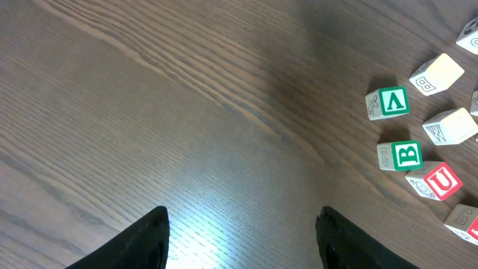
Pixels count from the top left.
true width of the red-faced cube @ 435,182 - 1.7 in
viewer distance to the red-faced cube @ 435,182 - 9.8 in
